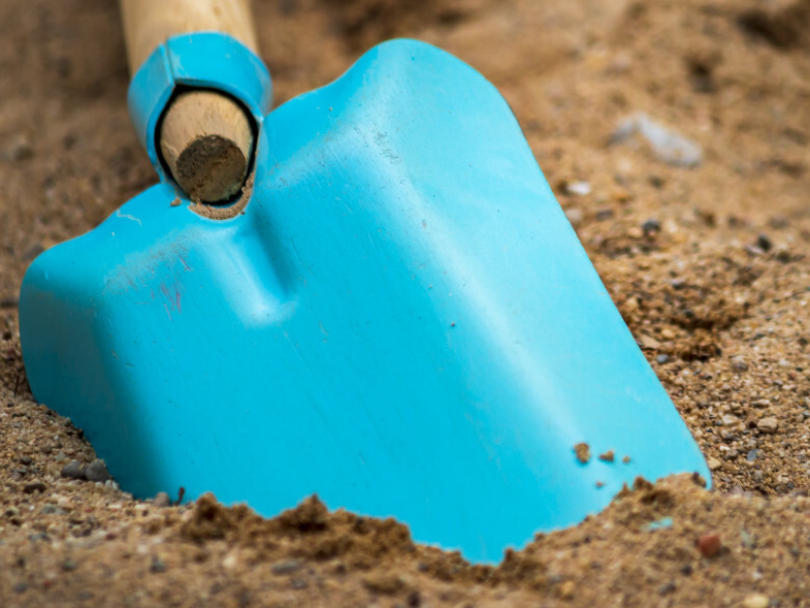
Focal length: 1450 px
Input: Teleop here, how wide is the wooden handle end at (207, 146) so I can set the jaws in metres?
Output: 0.021 meters
Input: Guess the length of the pebble at (658, 140). (in metres)
Output: 0.020 meters
